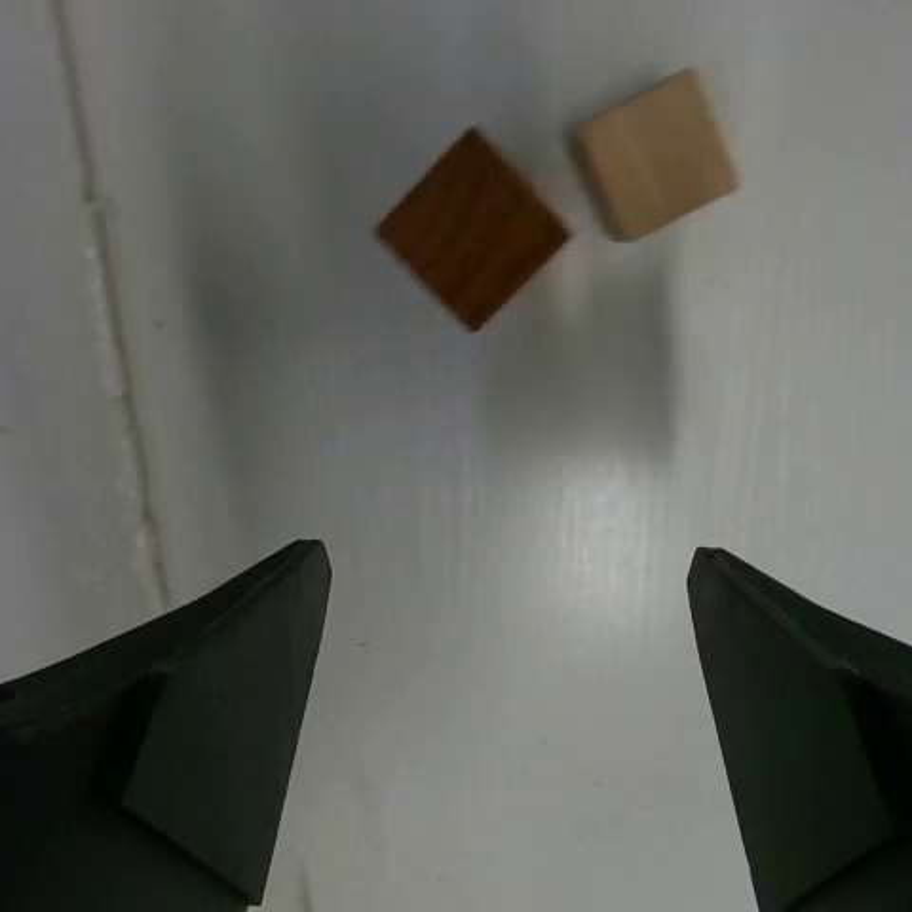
> How far is the reddish-brown block at (474, 232) from where the fingertips are? (in millimetres) Tell me briefly.
Something like 68 millimetres.
> In this image, how far are the gripper's fingertips from the tan cube at (656, 160)? (in millimetres) Tell me briefly.
roughly 102 millimetres
